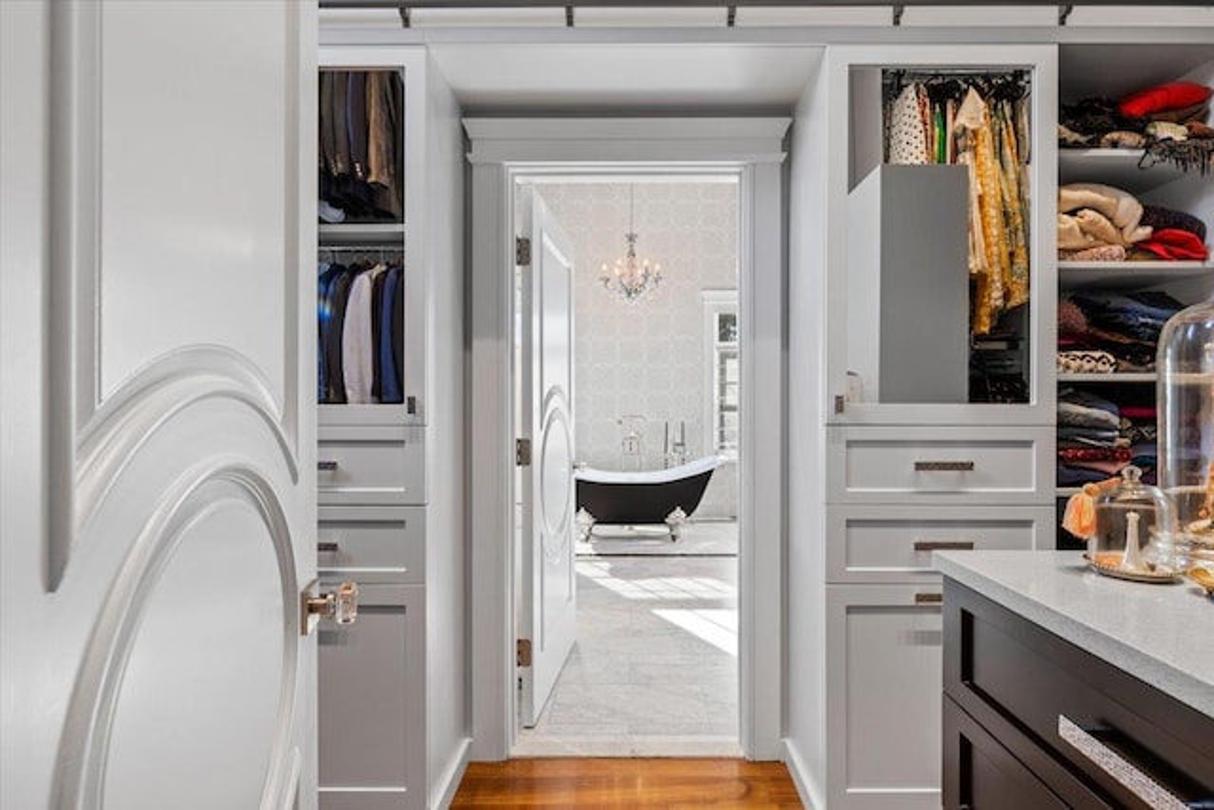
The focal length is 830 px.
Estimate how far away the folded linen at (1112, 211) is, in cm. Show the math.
Opposite edges: (1061, 186), (1150, 234)
Real size ≈ 28.7 cm
Size in the image = √((1150 - 1061)² + (234 - 186)²) = 101 px
Distance from the camera = focal length × real size / size in the image = 830 × 28.7 / 101 = 235.9 cm
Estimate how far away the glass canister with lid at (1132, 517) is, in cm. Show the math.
Opposite edges: (1131, 466), (1131, 581)
Real size ≈ 17.7 cm
Size in the image = 581 - 466 = 115 px
Distance from the camera = focal length × real size / size in the image = 830 × 17.7 / 115 = 127.7 cm
